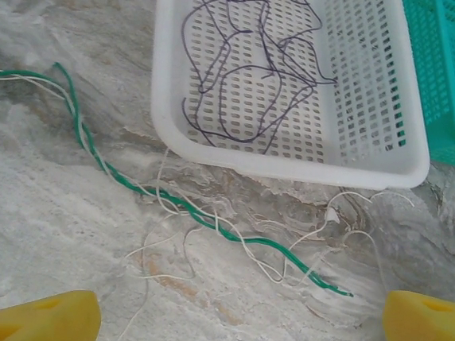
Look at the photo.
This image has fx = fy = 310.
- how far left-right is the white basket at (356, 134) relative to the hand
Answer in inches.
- 5.3in right.
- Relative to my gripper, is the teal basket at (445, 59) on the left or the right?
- Right.
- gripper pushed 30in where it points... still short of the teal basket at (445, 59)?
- No.
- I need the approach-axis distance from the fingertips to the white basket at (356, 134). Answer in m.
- 0.287m.
